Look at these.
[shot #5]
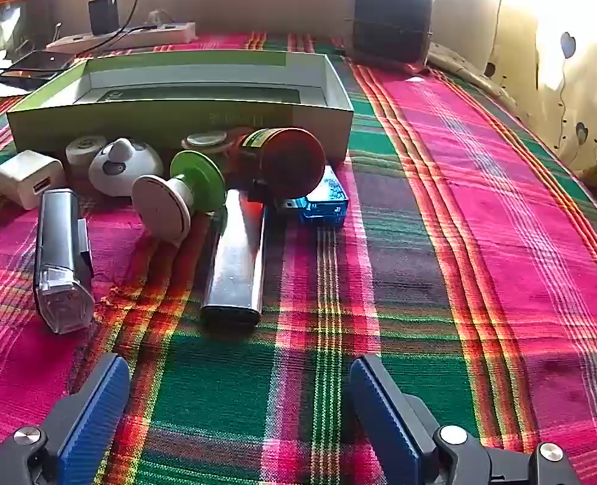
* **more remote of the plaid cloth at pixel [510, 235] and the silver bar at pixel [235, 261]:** plaid cloth
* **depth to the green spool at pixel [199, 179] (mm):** 167
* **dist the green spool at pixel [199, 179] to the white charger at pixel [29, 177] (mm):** 100
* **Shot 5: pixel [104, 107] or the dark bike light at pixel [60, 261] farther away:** pixel [104, 107]
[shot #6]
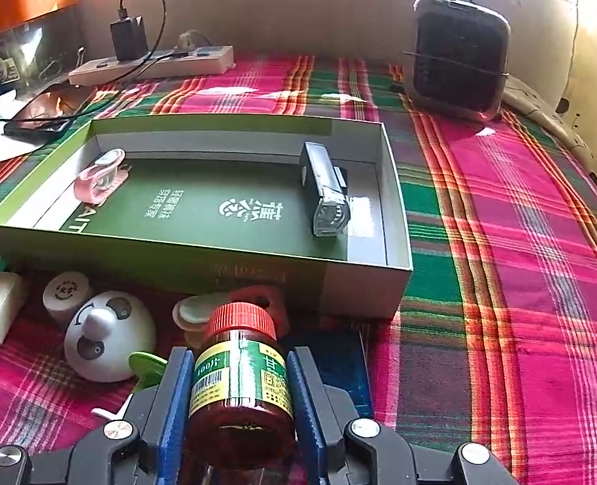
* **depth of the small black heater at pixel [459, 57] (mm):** 336
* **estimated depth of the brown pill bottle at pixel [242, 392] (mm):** 93
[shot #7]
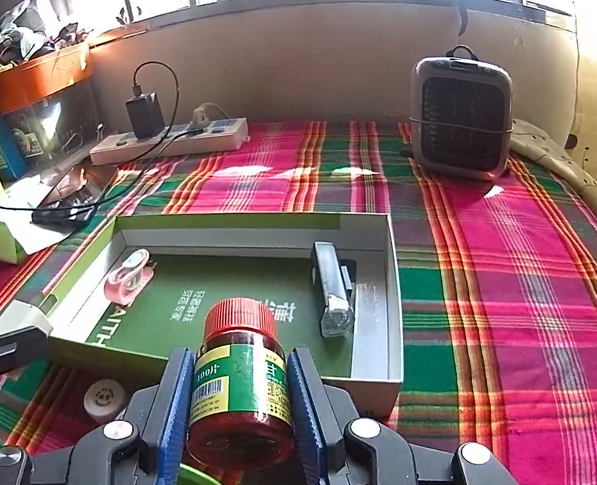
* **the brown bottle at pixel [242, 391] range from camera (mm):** 95
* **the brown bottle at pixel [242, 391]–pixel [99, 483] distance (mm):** 48
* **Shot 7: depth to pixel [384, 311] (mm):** 244
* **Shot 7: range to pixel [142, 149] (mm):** 513
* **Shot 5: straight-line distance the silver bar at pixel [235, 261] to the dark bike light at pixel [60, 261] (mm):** 67
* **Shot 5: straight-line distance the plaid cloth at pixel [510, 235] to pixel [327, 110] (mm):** 133
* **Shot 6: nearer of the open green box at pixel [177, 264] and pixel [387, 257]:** open green box at pixel [177, 264]
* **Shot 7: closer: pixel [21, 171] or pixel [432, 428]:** pixel [432, 428]
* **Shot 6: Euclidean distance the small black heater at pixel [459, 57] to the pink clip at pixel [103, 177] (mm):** 363
